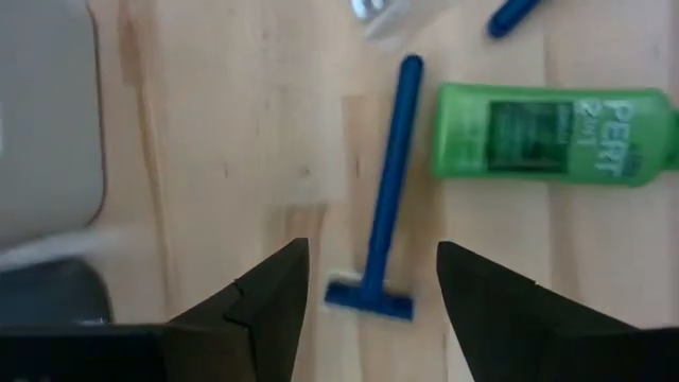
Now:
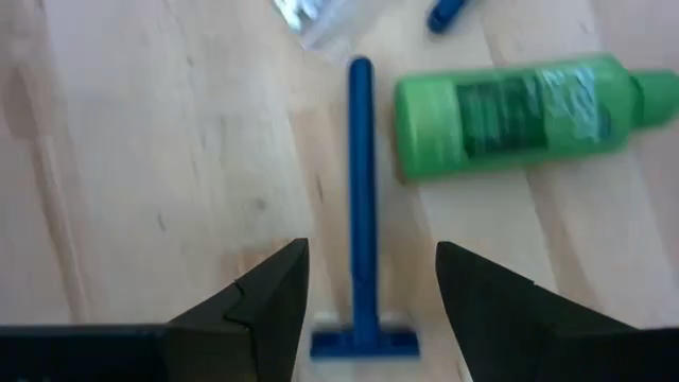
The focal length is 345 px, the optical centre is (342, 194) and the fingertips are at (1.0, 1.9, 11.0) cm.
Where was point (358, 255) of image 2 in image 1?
[375, 230]
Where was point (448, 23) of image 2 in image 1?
[507, 30]
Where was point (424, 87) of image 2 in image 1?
[459, 99]
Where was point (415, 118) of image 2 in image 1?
[446, 124]
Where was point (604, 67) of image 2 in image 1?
[648, 105]
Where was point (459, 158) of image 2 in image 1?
[480, 168]
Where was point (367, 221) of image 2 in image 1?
[389, 203]
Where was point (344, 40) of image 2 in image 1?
[403, 33]
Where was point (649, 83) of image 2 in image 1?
out of view
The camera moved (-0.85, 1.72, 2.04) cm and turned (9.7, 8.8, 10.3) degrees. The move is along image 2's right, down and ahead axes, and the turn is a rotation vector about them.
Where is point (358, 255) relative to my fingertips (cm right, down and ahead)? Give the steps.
Match in image 1: (375, 230)
Lens distortion: small
With the camera's turn undone = (375, 230) rotated by (-9.7, -8.8, -10.3) degrees = (334, 288)
Shift in y = 288 - 255 = 33 px
Pixels from centre = 288 - 194 = 94 px
Depth = (focal length * move down - pixels from centre * move ahead) / shift = (345 * 1.72 - 94 * 2.04) / 33 = (593.4 - 191.76) / 33 = 401.64 / 33 = 12.2 cm
Right of the camera = (x - centre x) * depth / focal length = (358 - 342) * 12.2 / 345 = 0.6 cm
Down from the camera = (y - centre y) * depth / focal length = (255 - 194) * 12.2 / 345 = 2.2 cm
Offset = (right, down, depth) - fingertips = (0.6, 2.2, 12.2) - (1.0, 1.9, 11.0) = (-0.4, 0.3, 1.2) cm
Between the fingers? maybe
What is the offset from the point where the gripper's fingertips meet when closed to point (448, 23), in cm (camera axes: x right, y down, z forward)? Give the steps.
Match in image 1: (507, 30)
Lens distortion: small
With the camera's turn undone = (507, 30) rotated by (-9.7, -8.8, -10.3) degrees = (415, 84)
Shift in y = 84 - 23 = 61 px
Pixels from centre = 84 - 194 = -110 px
Depth = (focal length * move down - pixels from centre * move ahead) / shift = (345 * 1.72 - (-110) * 2.04) / 61 = (593.4 - (-224.4)) / 61 = 817.8 / 61 = 13.4 cm
Right of the camera = (x - centre x) * depth / focal length = (448 - 342) * 13.4 / 345 = 4.1 cm
Down from the camera = (y - centre y) * depth / focal length = (23 - 194) * 13.4 / 345 = -6.6 cm
Offset = (right, down, depth) - fingertips = (4.1, -6.6, 13.4) - (1.0, 1.9, 11.0) = (3.1, -8.5, 2.4) cm
Between the fingers? no
